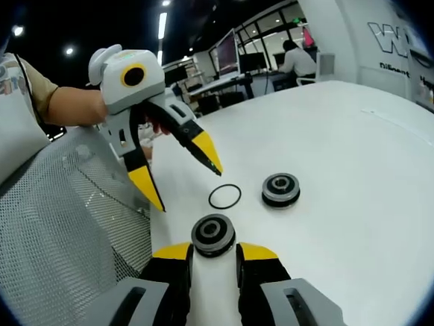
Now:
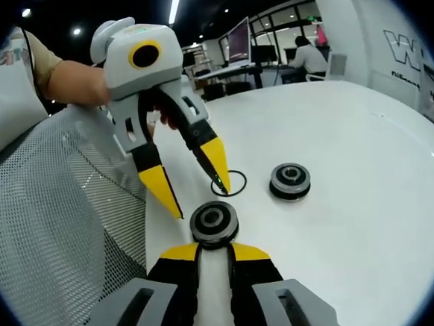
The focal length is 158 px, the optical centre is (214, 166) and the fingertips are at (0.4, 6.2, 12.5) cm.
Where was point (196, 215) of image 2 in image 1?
[196, 227]
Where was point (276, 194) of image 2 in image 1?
[268, 203]
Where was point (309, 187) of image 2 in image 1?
[299, 193]
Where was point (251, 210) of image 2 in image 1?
[246, 219]
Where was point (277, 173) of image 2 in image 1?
[267, 184]
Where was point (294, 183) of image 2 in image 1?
[285, 192]
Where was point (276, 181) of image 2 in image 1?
[267, 192]
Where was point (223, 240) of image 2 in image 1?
[222, 248]
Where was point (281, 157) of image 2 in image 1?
[271, 167]
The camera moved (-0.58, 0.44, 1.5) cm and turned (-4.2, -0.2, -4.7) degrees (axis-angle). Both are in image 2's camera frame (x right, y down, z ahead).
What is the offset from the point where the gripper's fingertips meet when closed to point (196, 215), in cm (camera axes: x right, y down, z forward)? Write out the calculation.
In image 1: (196, 227)
Lens distortion: small
Without the rotation = (196, 227) rotated by (4.2, 0.2, 4.7) degrees = (193, 212)
Parallax in x = 193 - 196 = -3 px, too small to triangulate
Estimated depth ~ 13.5 cm
Right of the camera ~ -1.6 cm
Down from the camera ~ 4.4 cm
From the fingertips = (right, down, depth) - fingertips = (-1.6, 4.4, 13.5) - (0.4, 6.2, 12.5) = (-2.0, -1.8, 1.0) cm
If I closed now, would that point be between the fingertips? no
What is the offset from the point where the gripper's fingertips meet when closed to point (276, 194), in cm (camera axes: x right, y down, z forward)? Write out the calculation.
In image 1: (268, 203)
Lens distortion: small
Without the rotation = (268, 203) rotated by (4.2, 0.2, 4.7) degrees = (265, 195)
Parallax in x = 265 - 276 = -11 px
Pixels from centre = 265 - 214 = 51 px
Depth = (focal length * move right - pixels from centre * move ahead) / parallax = (158 * (-0.58) - 51 * 1.5) / (-11) = (-91.64 - 76.5) / (-11) = -168.14 / (-11) = 15.3 cm
Right of the camera ~ 6.4 cm
Down from the camera ~ 2.9 cm
From the fingertips = (right, down, depth) - fingertips = (6.4, 2.9, 15.3) - (0.4, 6.2, 12.5) = (6.0, -3.3, 2.8) cm
If I closed now, would that point be between the fingertips? no
